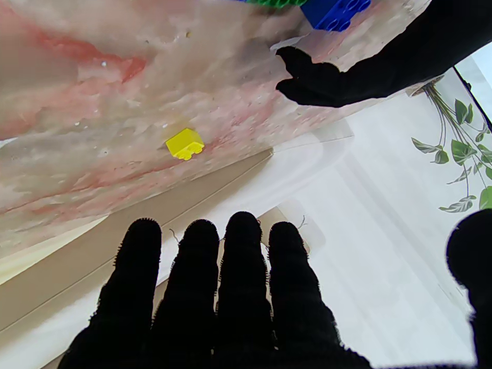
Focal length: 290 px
[request] With equal real widths, which would appear wider in the image: the yellow block near (183, 144) or the blue brick near (334, 16)?
[reply] the blue brick
[request] If the yellow block near (183, 144) and the blue brick near (334, 16) were slid sideways until both sat on one line of sight from the camera, which would be hidden behind the other, the yellow block near (183, 144) or the blue brick near (334, 16)?
[reply] the yellow block
[request] Once the picture is given a quarter turn to the right, is the blue brick near (334, 16) positioned higher or lower than the yellow block near (183, 144)?
[reply] lower
[request] To push the blue brick near (334, 16) toward the yellow block near (183, 144), which side of the blue brick near (334, 16) does my hand go on, left or right, from the camera's view?
[reply] right
